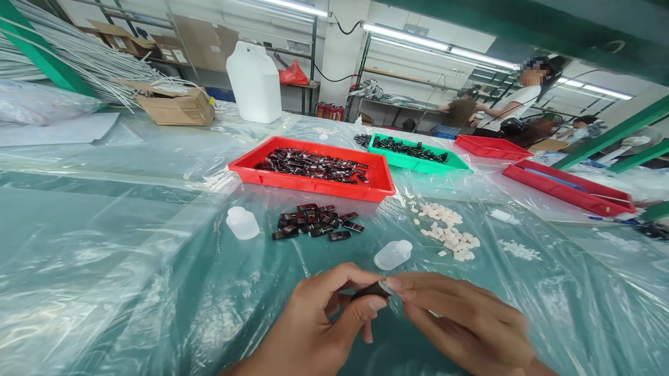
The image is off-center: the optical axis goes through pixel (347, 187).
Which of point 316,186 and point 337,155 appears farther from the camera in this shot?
point 337,155

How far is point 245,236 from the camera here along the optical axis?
25.7cm

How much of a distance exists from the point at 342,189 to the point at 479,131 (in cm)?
201.1

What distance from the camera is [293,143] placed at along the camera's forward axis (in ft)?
1.72

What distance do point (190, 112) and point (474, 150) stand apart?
126.2cm

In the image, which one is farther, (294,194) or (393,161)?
(393,161)

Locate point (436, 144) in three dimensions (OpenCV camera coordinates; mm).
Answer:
(516, -327, 941)

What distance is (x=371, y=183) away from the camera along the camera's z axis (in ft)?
1.54

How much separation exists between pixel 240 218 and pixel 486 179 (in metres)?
0.82

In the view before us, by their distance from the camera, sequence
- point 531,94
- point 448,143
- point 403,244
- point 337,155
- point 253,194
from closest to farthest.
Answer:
point 403,244, point 253,194, point 337,155, point 448,143, point 531,94

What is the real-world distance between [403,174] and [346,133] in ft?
1.42

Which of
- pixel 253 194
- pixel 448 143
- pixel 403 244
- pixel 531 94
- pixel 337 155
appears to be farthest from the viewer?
pixel 531 94

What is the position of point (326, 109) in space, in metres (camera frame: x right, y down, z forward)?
(-0.338, -1.709, 2.725)

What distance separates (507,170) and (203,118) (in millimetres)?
1233

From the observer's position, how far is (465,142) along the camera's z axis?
940mm

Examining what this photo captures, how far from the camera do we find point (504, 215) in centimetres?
43.8

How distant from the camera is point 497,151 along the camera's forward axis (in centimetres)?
87.3

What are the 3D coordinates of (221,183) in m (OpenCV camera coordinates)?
(-0.278, -0.011, 0.361)

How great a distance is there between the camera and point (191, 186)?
334mm

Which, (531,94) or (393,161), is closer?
(393,161)

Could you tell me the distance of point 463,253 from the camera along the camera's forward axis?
1.041ft

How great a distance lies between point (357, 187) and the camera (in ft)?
1.22

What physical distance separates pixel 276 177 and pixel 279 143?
20.7 cm
